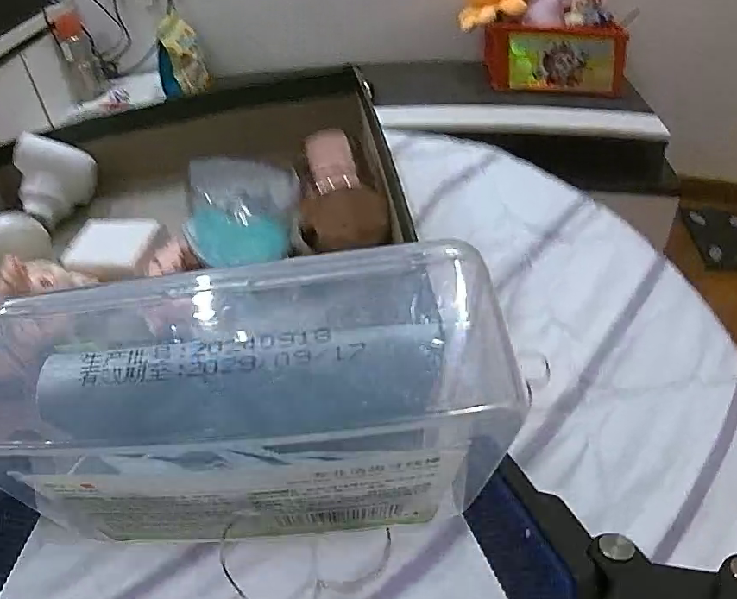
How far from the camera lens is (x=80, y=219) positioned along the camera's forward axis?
1.049ft

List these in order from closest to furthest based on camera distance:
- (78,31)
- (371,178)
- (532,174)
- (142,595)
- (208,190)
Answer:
(142,595), (208,190), (371,178), (532,174), (78,31)

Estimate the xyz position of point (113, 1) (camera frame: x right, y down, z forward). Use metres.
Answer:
(-0.648, -0.821, 1.159)

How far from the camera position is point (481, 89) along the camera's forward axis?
1.128 meters

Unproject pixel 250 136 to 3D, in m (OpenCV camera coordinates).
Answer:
(-0.076, -0.109, 0.339)

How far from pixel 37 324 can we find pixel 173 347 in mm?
25

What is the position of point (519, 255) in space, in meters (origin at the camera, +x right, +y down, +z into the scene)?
(0.077, -0.021, 0.263)

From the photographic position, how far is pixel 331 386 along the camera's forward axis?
0.070m

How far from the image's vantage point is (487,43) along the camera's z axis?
1.117 metres

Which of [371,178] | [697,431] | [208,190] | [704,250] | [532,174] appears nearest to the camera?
[697,431]

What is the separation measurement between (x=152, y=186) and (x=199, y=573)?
26.5cm

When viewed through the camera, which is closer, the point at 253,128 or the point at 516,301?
the point at 516,301

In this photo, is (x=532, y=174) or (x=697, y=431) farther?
(x=532, y=174)

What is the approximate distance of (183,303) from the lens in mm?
75

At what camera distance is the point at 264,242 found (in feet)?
0.777

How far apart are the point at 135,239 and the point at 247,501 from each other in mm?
210

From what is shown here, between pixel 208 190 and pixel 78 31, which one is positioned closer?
pixel 208 190

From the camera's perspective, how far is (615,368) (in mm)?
212

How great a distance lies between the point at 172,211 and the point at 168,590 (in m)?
0.231

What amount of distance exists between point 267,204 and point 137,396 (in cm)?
18.3

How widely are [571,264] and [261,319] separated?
0.219 metres

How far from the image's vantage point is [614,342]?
0.221m

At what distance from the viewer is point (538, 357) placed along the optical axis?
219mm
